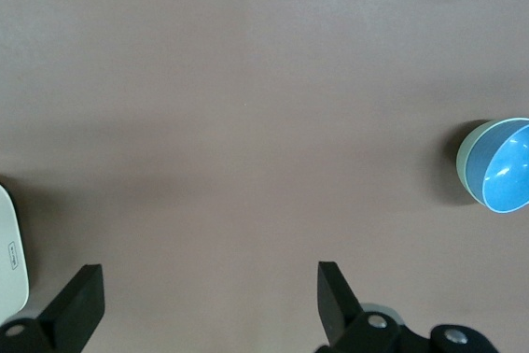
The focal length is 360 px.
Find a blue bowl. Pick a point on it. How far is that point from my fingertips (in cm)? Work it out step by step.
Where the fingertips would meet: pixel (212, 269), depth ≈ 16.4 cm
Blue bowl: pixel (490, 152), depth ≈ 46.1 cm
Forward = object depth − fingertip depth = 46.1 − 16.4 = 29.7 cm
Right of the fingertips ≈ 33.9 cm
Down from the fingertips ≈ -3.7 cm
Distance = √(forward² + right² + down²) = √(29.7² + 33.9² + (-3.7)²) = 45.2 cm
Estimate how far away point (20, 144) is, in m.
0.523
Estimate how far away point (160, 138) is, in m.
0.529
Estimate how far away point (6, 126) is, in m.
0.517
